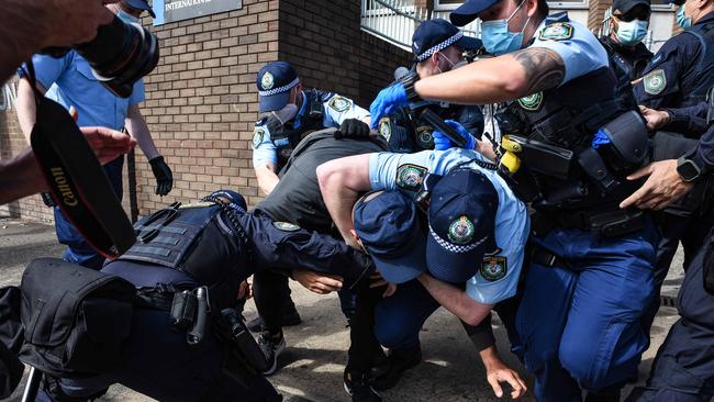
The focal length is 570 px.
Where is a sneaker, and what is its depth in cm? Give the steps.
Pixel: (286, 320)
Endpoints: (247, 326), (299, 314)
Size in pixels = √((299 - 247)² + (326 - 314)²) = 53 px
Physical size ≈ 19.4 cm
Distance from the camera = focal length × physical size / size in pixels = 570 × 19.4 / 53 = 208.6 cm
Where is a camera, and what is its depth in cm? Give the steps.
Pixel: (118, 55)
Endpoints: (43, 52), (158, 55)
Size in pixels = √((158 - 43)² + (55 - 52)²) = 115 px
Physical size ≈ 16.4 cm
Distance from the camera = focal length × physical size / size in pixels = 570 × 16.4 / 115 = 81.3 cm
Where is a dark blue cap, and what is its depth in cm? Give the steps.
Pixel: (460, 225)
Endpoints: (450, 281), (470, 170)
Size in pixels = √((470 - 450)² + (281 - 170)²) = 113 px
Physical size ≈ 24.9 cm
Distance from the camera = focal length × physical size / size in pixels = 570 × 24.9 / 113 = 125.6 cm
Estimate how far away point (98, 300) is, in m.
1.002
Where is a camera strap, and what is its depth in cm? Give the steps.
Pixel: (78, 179)
Endpoints: (28, 63), (118, 256)
Size in pixels = √((118 - 28)² + (256 - 63)²) = 213 px
Physical size ≈ 29.6 cm
Distance from the camera = focal length × physical size / size in pixels = 570 × 29.6 / 213 = 79.2 cm
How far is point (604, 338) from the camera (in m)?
1.236
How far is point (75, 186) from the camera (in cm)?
78.7
